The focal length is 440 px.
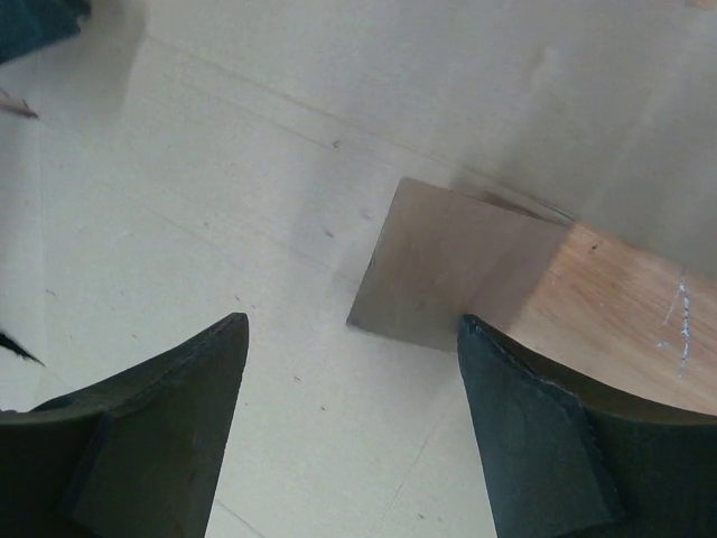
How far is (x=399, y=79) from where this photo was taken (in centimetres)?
14.5

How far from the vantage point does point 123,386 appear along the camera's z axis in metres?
0.09

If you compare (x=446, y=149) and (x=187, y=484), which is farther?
(x=446, y=149)

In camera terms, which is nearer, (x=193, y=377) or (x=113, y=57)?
(x=193, y=377)

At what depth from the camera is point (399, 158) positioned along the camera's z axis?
0.15 m

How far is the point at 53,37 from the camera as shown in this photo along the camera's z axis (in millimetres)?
166

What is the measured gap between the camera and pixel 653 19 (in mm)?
113

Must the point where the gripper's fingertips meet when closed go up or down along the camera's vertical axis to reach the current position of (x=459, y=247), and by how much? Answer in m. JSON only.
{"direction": "up", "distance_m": 0.026}

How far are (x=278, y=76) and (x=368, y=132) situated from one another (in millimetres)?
42

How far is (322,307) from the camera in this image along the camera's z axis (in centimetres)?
18.7

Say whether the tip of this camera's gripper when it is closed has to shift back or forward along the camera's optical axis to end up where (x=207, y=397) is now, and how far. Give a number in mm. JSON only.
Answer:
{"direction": "back", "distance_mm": 39}

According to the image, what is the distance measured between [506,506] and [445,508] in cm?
10.2

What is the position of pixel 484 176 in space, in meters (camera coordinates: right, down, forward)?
(0.042, -0.029, 0.143)

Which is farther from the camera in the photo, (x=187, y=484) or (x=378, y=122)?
(x=378, y=122)

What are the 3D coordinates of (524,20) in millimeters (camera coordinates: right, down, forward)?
(49, -71, 125)

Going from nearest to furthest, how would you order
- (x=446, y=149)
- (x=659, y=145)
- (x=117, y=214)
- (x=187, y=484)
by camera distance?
(x=187, y=484) → (x=659, y=145) → (x=446, y=149) → (x=117, y=214)

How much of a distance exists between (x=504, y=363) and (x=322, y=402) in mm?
119

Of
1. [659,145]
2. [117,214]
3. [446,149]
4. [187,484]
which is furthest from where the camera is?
[117,214]

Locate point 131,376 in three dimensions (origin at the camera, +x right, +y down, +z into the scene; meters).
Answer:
(-0.048, 0.023, 0.092)

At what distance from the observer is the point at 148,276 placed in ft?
0.76

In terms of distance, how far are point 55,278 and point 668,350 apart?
1.038 ft

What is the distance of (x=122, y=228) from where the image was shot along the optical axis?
0.23 metres

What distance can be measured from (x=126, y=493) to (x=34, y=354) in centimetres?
31.0

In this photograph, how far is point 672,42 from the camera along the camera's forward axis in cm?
11.3

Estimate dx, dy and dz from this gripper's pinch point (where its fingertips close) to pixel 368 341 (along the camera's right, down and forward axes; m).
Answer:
(0.012, 0.012, 0.033)

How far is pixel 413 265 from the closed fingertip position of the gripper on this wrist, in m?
0.04

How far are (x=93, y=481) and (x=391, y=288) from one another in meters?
0.12
